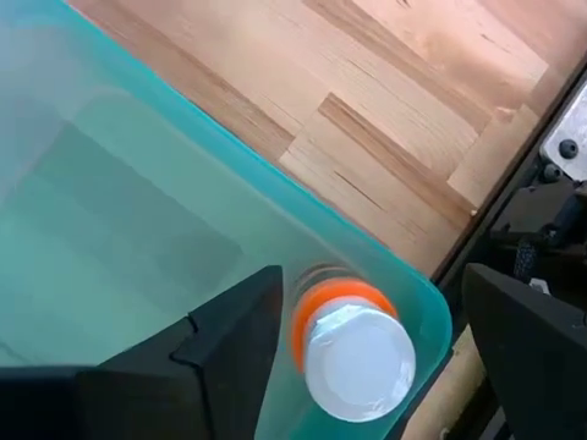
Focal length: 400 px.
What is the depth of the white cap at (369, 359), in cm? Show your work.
True span ≈ 2.6 cm
Edges: (305, 359), (415, 359)
Span in the image = 415 - 305 = 110 px
Depth = focal length × true span / span in the image = 400 × 2.6 / 110 = 9.5 cm
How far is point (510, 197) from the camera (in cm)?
19.0
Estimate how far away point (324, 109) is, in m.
0.197
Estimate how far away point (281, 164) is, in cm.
19.3
